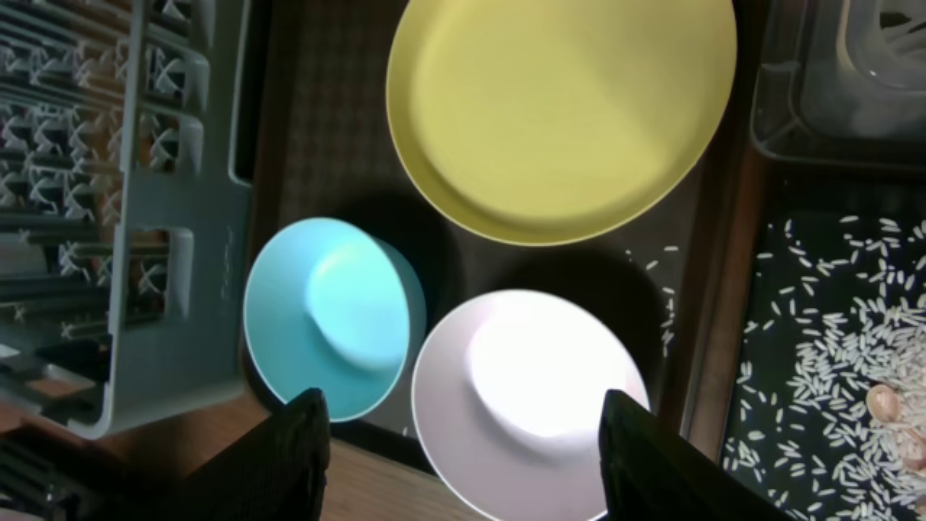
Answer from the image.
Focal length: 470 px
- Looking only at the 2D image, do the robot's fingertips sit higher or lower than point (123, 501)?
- Higher.
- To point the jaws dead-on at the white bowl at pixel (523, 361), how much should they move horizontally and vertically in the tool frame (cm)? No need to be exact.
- Right: 4 centimetres / down: 10 centimetres.
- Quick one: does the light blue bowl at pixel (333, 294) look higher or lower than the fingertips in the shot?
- Higher.
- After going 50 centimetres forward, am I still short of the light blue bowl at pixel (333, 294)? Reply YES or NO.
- NO.
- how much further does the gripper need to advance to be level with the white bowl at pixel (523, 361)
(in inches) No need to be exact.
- 6 inches.
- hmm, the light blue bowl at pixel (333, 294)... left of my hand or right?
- Left.
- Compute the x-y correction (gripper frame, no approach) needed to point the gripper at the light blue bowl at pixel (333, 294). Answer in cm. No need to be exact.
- Left: 9 centimetres / down: 9 centimetres.
